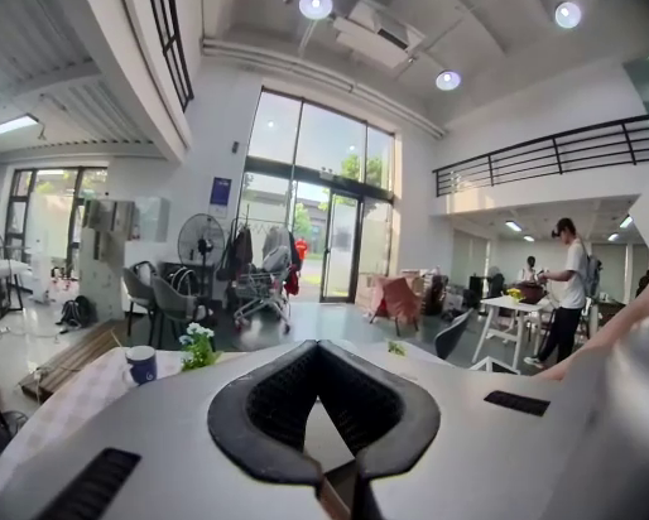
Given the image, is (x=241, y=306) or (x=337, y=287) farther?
(x=337, y=287)

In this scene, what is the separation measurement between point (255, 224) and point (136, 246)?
78.55 inches

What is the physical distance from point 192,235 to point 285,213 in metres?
1.741

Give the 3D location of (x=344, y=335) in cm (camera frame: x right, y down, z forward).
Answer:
(28.2, 106.7, 263.4)

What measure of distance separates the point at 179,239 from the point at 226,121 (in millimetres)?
2274

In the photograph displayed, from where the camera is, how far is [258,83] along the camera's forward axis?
2.848 meters

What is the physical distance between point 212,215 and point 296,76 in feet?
11.504

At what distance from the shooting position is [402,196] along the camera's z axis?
4.462 m

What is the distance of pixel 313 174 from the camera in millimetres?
3753

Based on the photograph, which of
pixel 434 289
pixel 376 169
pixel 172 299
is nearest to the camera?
pixel 172 299

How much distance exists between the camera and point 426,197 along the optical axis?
482.0 centimetres

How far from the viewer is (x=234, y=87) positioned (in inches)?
104.81

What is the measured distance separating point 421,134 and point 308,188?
394.9cm

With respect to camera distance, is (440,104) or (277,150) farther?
(440,104)

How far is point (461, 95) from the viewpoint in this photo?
11.433 feet

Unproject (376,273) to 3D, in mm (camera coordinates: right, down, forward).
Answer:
(1303, 336, 4699)

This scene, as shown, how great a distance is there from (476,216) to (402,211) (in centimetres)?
205.8

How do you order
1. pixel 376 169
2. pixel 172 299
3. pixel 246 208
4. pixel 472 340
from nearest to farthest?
1. pixel 172 299
2. pixel 472 340
3. pixel 246 208
4. pixel 376 169

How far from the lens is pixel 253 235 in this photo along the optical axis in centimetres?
334.7

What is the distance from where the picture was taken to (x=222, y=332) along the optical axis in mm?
2141

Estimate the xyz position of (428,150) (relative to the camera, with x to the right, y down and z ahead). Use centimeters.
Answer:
(311.8, -316.8, 478.7)

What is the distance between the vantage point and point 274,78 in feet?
9.636

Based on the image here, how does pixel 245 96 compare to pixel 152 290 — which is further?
pixel 245 96
